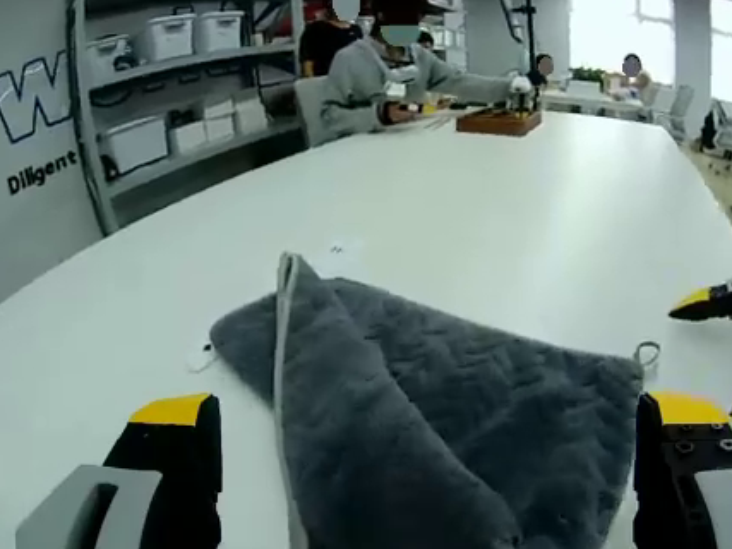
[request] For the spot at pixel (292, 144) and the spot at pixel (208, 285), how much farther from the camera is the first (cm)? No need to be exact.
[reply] approx. 261cm
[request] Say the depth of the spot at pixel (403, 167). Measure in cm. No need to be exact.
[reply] approx. 83cm
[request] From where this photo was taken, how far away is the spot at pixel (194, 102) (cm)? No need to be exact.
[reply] approx. 227cm
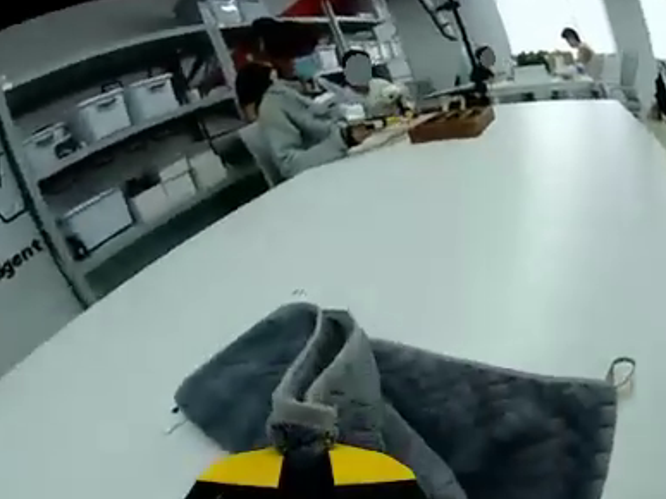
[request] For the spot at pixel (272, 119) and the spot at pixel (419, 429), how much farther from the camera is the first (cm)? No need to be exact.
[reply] approx. 121cm
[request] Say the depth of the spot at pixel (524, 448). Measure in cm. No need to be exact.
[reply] approx. 18cm
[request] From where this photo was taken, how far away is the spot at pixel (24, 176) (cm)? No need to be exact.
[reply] approx. 130cm
